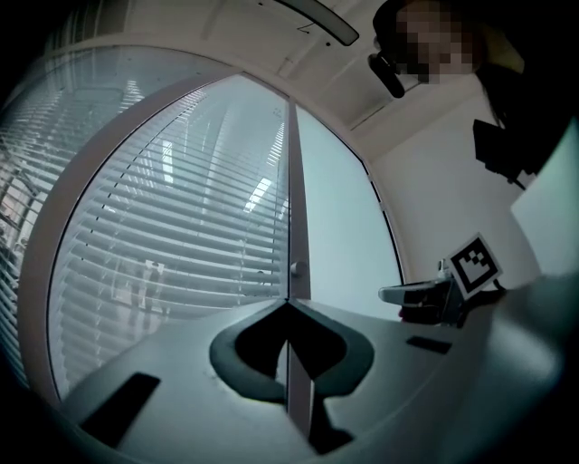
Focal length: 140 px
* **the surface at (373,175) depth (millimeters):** 1198
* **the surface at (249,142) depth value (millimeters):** 340
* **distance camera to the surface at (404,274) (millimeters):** 749
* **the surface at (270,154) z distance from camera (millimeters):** 371
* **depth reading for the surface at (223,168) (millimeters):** 266
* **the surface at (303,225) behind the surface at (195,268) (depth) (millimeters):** 134
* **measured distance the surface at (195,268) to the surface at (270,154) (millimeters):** 353
